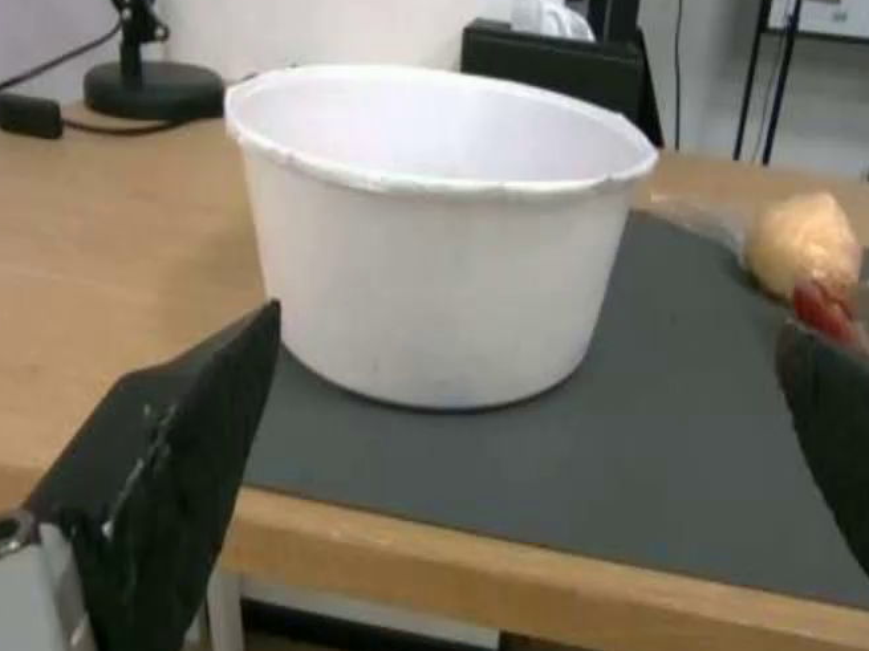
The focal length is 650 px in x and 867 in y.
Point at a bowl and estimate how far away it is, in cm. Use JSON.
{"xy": [437, 228], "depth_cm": 26.5}
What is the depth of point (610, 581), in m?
0.25
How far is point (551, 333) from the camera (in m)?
0.31
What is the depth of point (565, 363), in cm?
33.6
